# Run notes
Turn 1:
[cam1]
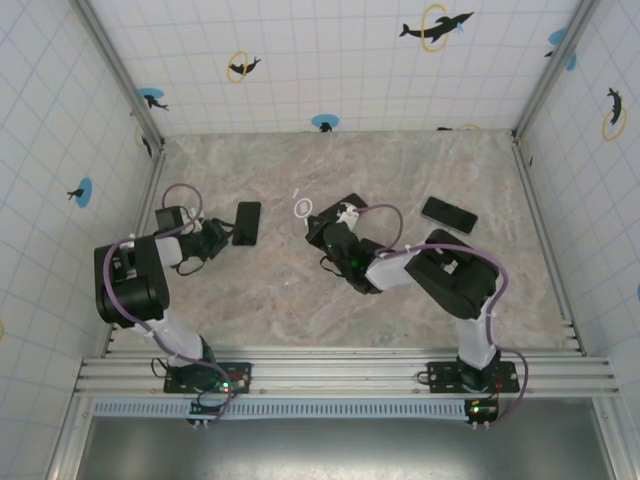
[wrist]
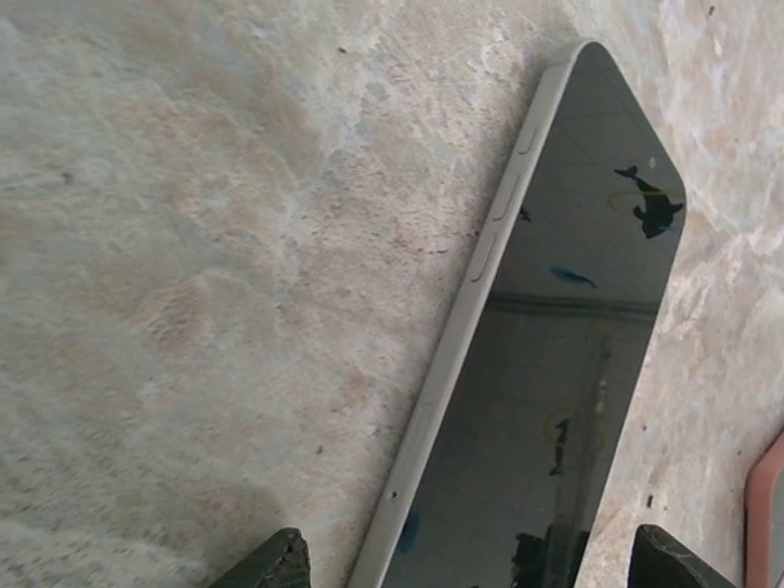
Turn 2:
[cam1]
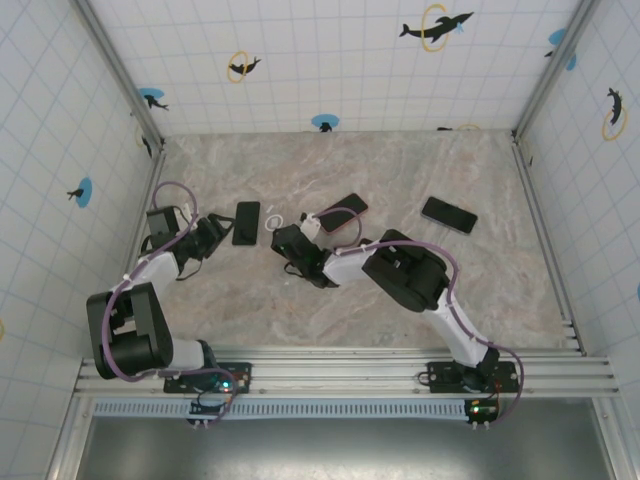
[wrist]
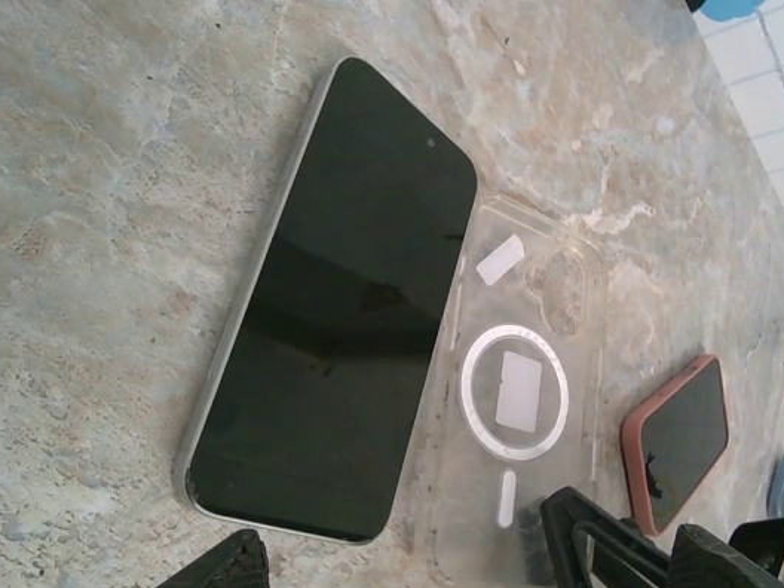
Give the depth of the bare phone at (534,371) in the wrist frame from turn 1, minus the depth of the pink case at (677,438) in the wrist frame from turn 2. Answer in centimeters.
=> -22.8 cm
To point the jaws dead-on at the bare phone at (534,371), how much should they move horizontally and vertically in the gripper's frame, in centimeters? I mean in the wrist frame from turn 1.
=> right 1.5 cm, up 1.1 cm
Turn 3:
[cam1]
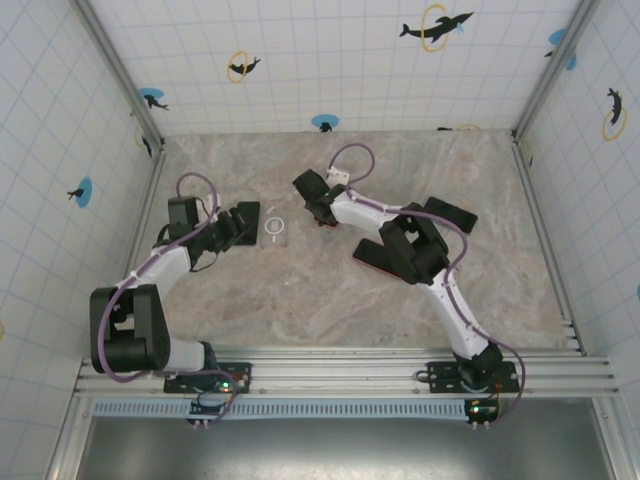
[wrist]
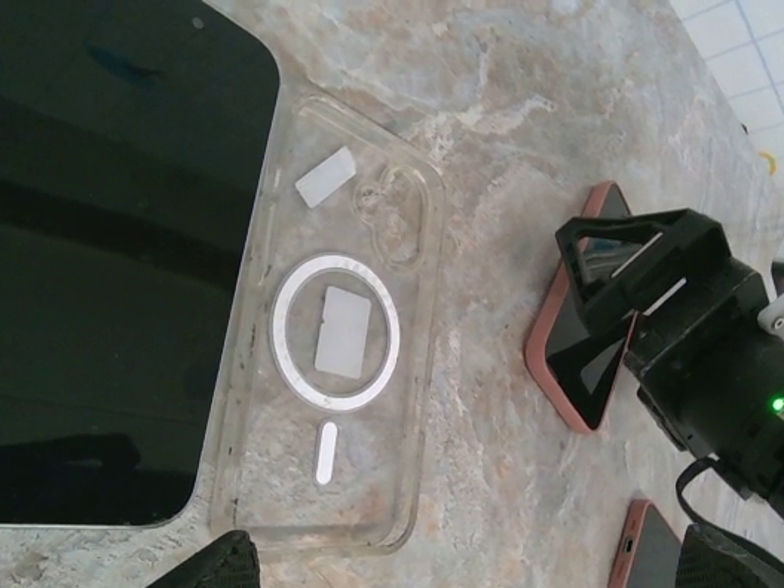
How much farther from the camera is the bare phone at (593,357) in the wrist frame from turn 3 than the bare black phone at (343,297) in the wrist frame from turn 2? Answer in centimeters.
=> 14.0 cm
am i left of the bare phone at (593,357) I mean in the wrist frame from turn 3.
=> yes
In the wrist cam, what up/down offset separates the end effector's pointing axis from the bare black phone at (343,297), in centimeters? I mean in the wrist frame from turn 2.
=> up 0.7 cm
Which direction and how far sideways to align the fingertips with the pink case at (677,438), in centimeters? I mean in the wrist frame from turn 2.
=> right 13.2 cm
